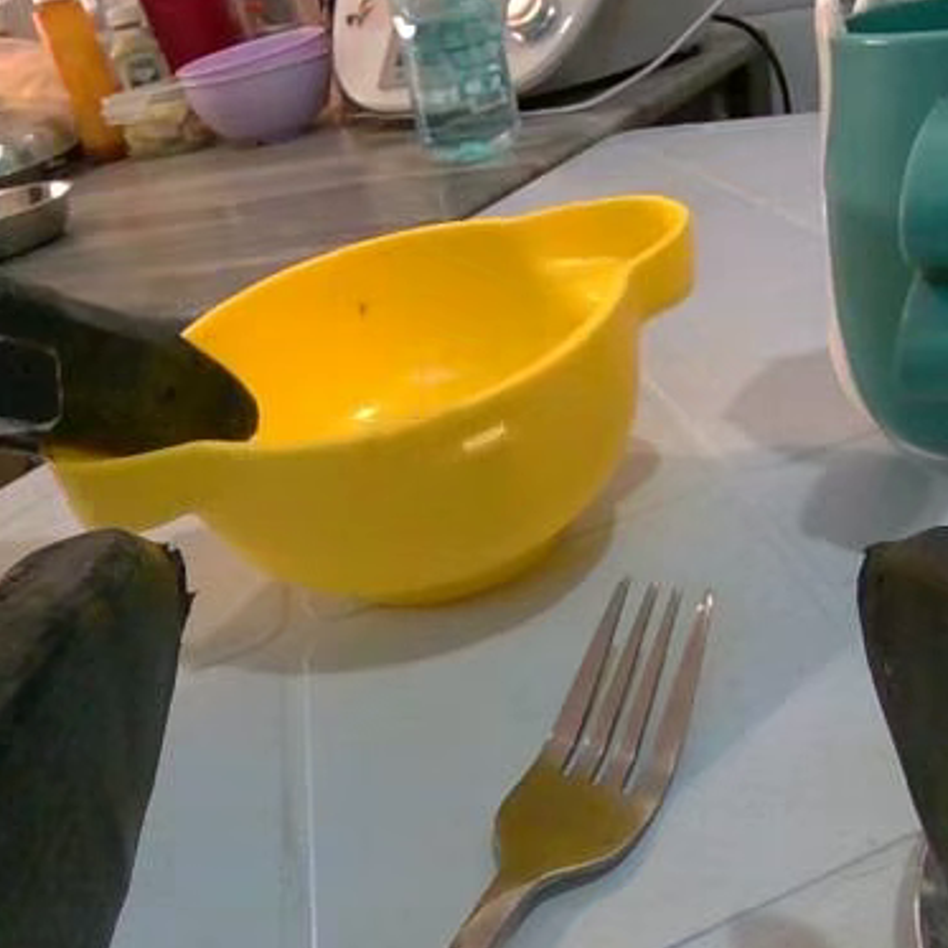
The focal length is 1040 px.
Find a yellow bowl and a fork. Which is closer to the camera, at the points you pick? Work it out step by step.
Yellow bowl: pixel (440, 374), depth ~ 29.0 cm
Fork: pixel (588, 796), depth ~ 16.5 cm
Depths: 16.5 < 29.0
Closer: fork
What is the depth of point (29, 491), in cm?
34.0
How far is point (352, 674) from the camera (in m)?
0.214
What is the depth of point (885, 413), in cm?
22.8
